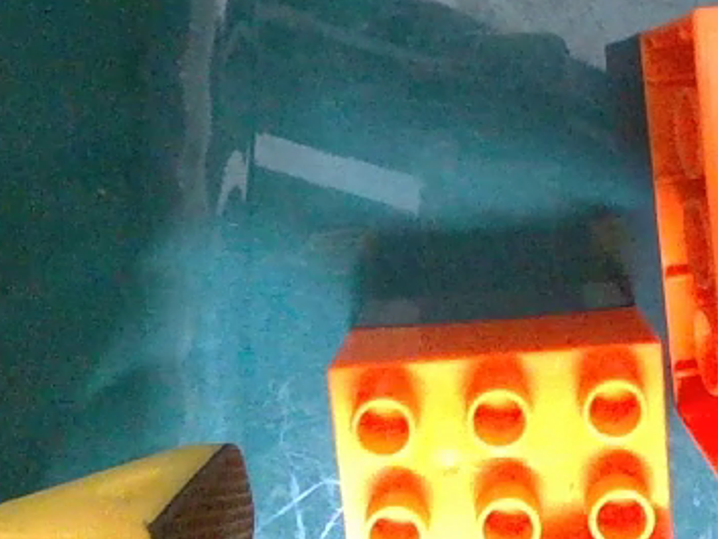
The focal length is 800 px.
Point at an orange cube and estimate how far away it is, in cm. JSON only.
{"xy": [499, 442], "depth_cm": 11.0}
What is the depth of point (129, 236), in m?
0.114
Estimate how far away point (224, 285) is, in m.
0.129
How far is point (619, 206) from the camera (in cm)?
12.9
